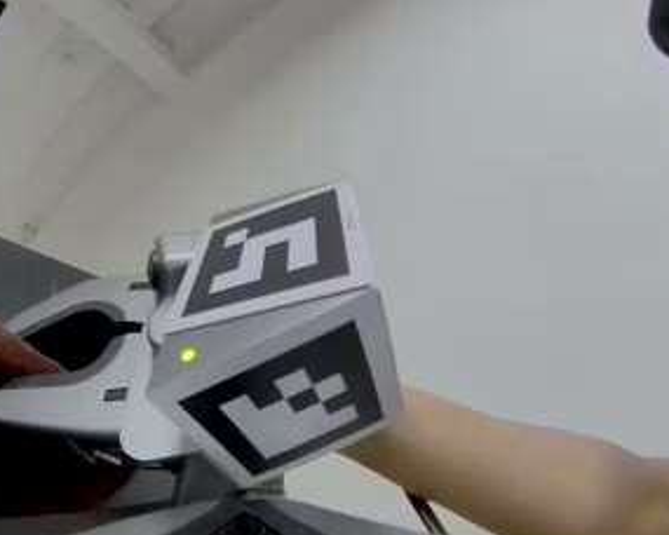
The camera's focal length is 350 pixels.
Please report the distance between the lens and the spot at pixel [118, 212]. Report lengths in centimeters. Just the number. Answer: 103.0
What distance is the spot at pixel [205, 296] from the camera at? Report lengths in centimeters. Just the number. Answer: 8.9
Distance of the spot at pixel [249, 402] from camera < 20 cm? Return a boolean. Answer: true
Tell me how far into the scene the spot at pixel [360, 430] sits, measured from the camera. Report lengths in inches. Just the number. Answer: 3.9
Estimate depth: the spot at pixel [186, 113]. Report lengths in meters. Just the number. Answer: 1.053
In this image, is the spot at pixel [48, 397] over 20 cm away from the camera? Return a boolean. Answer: false
